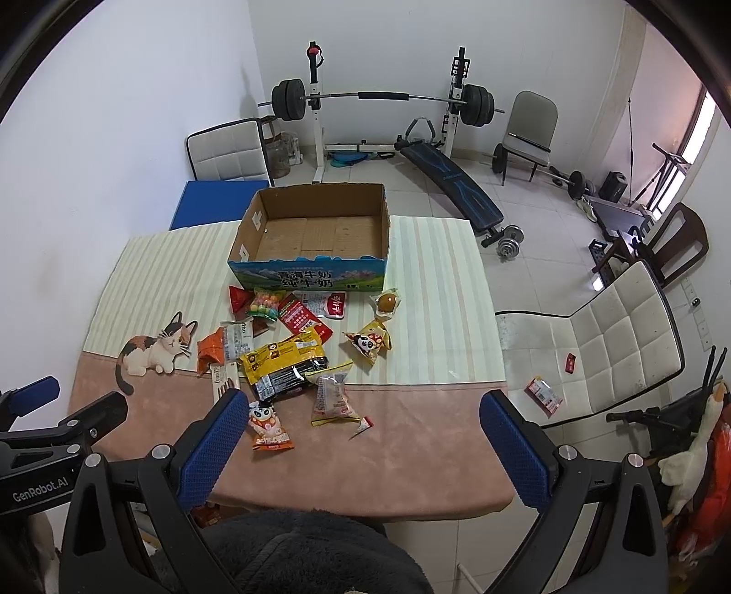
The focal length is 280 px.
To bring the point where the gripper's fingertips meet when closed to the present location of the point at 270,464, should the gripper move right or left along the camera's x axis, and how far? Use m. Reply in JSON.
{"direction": "left", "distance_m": 0.131}

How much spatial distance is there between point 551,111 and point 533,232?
0.98 m

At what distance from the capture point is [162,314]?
47.4cm

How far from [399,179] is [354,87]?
0.78 m

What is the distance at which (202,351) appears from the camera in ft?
1.31

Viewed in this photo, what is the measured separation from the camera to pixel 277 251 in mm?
539

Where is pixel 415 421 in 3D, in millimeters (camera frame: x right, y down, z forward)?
(76, 163, 377)

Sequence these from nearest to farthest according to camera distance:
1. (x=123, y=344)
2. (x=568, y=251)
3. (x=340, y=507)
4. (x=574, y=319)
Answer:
1. (x=340, y=507)
2. (x=123, y=344)
3. (x=574, y=319)
4. (x=568, y=251)

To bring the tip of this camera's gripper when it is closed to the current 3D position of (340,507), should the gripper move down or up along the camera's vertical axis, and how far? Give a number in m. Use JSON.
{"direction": "down", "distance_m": 0.232}

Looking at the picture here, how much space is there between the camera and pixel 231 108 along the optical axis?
1.22 meters

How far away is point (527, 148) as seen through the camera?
1598 millimetres

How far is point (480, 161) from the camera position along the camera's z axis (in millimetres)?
2072

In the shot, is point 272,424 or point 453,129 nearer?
point 272,424

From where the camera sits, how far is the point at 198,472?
7.3 cm

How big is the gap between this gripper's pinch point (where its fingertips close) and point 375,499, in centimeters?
29.1

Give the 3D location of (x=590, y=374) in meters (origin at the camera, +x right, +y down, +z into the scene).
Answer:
(0.673, 0.200, 0.621)

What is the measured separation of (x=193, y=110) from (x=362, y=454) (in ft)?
4.79

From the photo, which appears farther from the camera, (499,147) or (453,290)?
(499,147)

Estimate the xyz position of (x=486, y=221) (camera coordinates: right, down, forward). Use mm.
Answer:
(759, -522, 1570)

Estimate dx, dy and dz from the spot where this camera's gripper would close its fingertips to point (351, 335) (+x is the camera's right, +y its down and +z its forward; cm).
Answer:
(-1.8, 0.6, 29.4)

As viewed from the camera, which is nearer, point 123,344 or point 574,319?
point 123,344

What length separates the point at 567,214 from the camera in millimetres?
1821

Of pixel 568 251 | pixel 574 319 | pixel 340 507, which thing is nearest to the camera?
pixel 340 507

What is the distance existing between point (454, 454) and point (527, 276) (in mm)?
1478

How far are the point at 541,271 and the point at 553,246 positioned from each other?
31.6 centimetres

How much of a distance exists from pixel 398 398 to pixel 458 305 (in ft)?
0.65

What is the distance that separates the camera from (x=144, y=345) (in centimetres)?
43.6
